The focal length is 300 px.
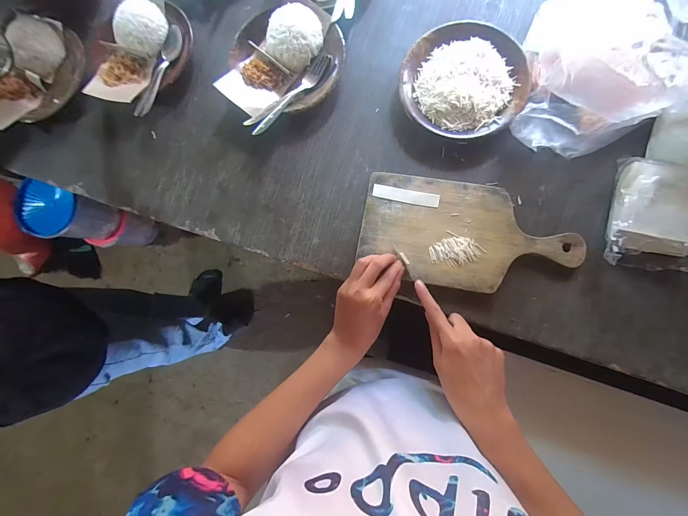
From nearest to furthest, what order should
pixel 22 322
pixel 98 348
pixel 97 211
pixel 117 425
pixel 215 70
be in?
pixel 215 70, pixel 22 322, pixel 98 348, pixel 97 211, pixel 117 425

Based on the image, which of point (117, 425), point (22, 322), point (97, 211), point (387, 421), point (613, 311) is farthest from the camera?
point (117, 425)

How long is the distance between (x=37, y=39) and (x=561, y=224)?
3.077 feet

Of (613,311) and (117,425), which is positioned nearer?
(613,311)

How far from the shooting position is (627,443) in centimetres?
57.3

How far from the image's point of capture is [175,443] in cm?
157.7

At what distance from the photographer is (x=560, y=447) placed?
2.030 feet

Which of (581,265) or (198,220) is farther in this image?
(198,220)

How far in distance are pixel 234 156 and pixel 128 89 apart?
22.9 cm

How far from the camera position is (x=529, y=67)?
45.0cm

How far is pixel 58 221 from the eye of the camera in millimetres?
1195

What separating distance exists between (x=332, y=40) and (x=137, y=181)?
41.0 centimetres

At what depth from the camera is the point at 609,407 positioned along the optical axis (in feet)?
1.95

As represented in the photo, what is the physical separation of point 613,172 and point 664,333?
23.9 cm

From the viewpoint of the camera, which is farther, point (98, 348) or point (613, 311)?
point (98, 348)

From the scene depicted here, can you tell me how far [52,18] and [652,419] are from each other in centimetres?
134.2

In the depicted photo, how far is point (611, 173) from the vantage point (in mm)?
436

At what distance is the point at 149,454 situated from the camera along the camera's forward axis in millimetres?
1588

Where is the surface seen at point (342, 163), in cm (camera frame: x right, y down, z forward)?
(-0.2, -15.4, 48.7)

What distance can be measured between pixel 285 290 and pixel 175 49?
1.08 metres

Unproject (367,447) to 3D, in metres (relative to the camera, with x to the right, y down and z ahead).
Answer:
(0.025, 0.200, 0.313)

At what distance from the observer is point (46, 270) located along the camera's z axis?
5.287ft

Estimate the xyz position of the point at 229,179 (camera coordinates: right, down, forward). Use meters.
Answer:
(-0.194, -0.133, 0.502)
